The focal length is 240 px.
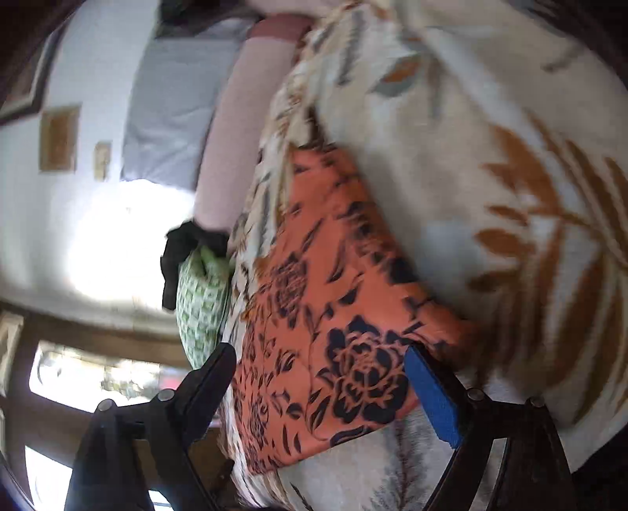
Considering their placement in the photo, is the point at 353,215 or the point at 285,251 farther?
the point at 285,251

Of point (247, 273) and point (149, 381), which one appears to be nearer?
point (247, 273)

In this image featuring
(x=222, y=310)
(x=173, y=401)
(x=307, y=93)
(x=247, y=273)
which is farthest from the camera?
(x=222, y=310)

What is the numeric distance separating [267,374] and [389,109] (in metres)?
0.294

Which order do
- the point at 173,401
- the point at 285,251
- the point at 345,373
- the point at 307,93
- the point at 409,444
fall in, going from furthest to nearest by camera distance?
the point at 307,93, the point at 285,251, the point at 345,373, the point at 409,444, the point at 173,401

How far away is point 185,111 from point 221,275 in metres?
0.557

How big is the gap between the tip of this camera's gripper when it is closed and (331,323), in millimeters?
32

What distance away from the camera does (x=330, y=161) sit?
0.643ft

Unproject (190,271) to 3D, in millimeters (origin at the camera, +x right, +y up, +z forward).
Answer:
(-427, 21, 727)

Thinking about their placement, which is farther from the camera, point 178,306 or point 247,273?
point 178,306

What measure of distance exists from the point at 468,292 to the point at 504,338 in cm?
2.7

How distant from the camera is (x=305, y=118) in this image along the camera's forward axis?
33.3 centimetres

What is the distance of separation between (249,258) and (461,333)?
1.804ft

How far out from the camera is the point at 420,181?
120 mm

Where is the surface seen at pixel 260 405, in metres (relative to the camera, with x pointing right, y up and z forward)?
(-0.074, -0.162, 0.268)

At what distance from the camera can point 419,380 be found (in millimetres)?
86

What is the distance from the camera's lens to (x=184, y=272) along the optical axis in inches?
30.37

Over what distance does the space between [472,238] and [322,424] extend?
0.148m

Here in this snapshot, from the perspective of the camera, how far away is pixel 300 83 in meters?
0.387

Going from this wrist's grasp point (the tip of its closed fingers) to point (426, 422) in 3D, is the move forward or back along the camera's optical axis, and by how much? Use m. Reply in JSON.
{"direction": "back", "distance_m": 0.030}

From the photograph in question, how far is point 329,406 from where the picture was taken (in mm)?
147

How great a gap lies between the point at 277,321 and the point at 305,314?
0.228ft

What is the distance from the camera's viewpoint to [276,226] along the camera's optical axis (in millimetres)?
411

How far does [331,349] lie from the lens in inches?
6.13

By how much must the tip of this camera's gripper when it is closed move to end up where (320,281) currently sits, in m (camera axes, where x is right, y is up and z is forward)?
(0.000, 0.033, 0.051)

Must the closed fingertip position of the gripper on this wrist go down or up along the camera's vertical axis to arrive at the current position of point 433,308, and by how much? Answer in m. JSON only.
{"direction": "up", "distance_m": 0.023}

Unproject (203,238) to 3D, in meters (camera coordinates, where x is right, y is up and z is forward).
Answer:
(-0.387, 0.131, 0.741)
